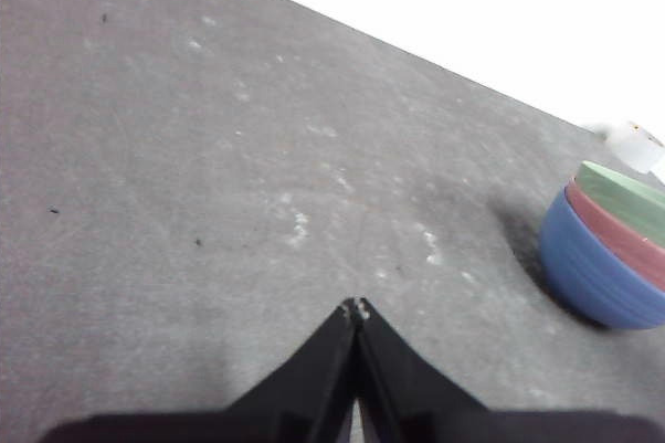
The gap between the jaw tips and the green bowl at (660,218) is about 324 millimeters.
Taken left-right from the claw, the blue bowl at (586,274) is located 188 millimeters right.
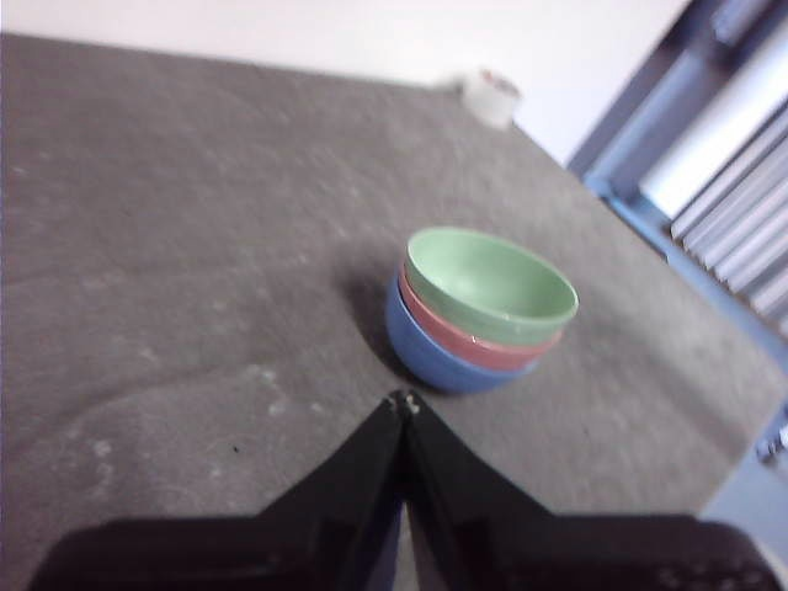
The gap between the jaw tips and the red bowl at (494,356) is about 306 millimeters.
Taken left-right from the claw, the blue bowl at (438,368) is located 29 millimeters right.
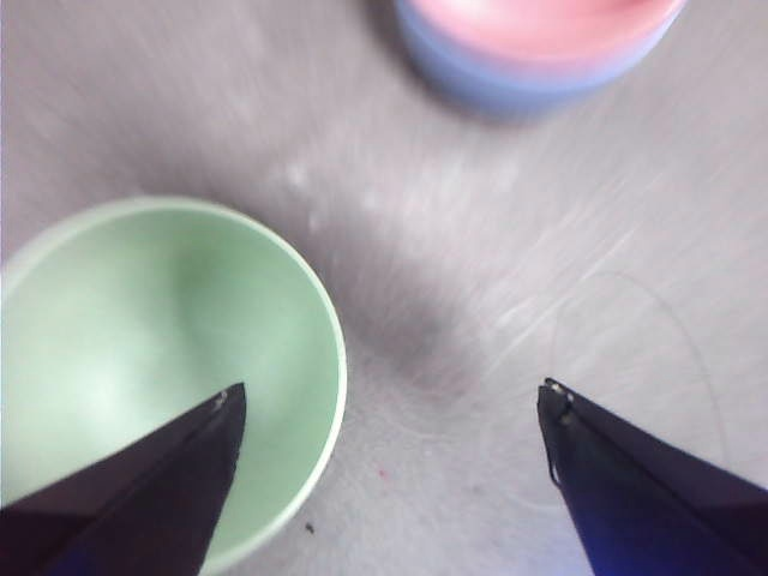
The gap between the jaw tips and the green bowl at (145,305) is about 187 millimeters.
